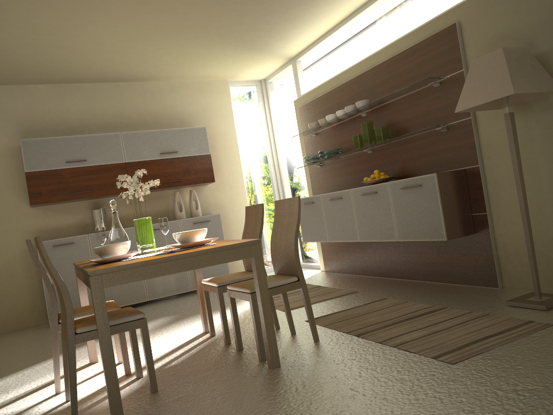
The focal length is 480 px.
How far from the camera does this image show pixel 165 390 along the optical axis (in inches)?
111

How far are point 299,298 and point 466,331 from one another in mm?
2164

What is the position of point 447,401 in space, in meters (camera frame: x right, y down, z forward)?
(0.75, 0.85, 2.10)

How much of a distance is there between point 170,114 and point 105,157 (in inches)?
48.0

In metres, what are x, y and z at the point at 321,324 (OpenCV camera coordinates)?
(0.35, 0.92, 3.76)

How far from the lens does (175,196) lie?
6.55 metres

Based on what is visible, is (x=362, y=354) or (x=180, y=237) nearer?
(x=362, y=354)

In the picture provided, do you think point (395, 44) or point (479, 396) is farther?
point (395, 44)

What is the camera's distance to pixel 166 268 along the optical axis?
267cm

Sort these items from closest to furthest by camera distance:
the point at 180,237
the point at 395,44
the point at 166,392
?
1. the point at 166,392
2. the point at 180,237
3. the point at 395,44

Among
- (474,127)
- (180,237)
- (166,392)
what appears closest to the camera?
(166,392)

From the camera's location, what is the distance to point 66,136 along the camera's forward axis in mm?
5872

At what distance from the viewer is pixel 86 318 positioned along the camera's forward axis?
289cm

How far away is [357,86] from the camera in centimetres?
528

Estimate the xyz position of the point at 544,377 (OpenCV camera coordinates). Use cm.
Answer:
(122, 78, 219)

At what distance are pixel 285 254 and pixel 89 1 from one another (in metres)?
2.82

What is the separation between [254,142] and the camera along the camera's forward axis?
294 inches

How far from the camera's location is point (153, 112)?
264 inches

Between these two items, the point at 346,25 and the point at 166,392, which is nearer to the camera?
the point at 166,392

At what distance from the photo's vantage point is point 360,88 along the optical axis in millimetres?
5247

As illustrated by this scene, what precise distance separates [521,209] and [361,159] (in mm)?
2252

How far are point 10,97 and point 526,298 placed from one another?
6.02 meters

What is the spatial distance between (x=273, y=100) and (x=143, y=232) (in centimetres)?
455
